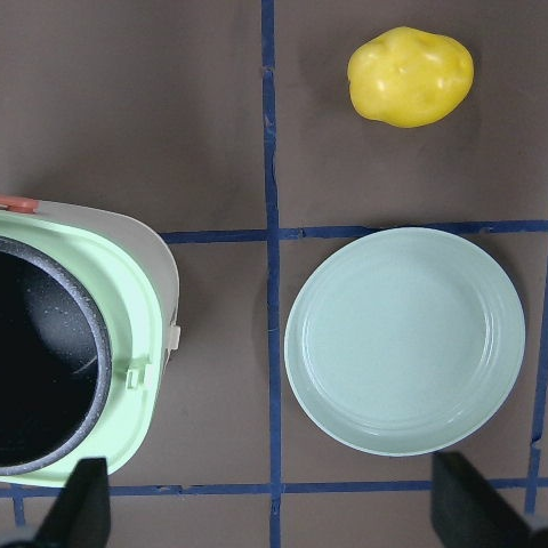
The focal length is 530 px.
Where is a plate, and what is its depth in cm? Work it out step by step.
Pixel: (403, 354)
Edge pixels: (285, 341), (524, 341)
Apparent span = 524 - 285 = 239 px
True span ≈ 20.3 cm
Distance = focal length · true span / apparent span = 530 · 20.3 / 239 = 45.0 cm
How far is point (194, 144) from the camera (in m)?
0.439
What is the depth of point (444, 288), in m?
0.450
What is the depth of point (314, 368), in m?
0.461
